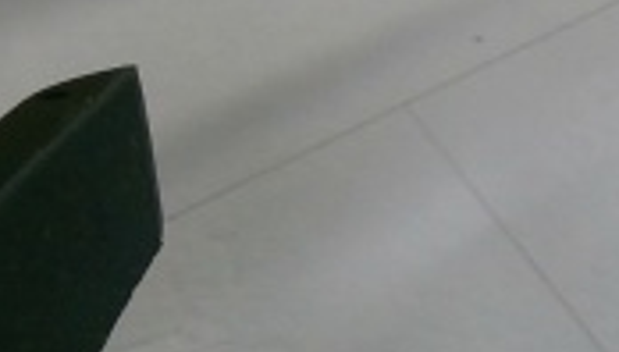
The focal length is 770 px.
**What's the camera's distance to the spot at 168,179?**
17.1 centimetres.

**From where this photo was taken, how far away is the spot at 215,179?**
17.1 centimetres.

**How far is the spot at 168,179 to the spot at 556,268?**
8.5 centimetres.

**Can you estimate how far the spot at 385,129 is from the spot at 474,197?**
2.6 centimetres.

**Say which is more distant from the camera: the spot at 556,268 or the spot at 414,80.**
The spot at 414,80.

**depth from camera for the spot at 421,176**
17.0 centimetres.

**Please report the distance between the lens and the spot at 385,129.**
17.6 centimetres.

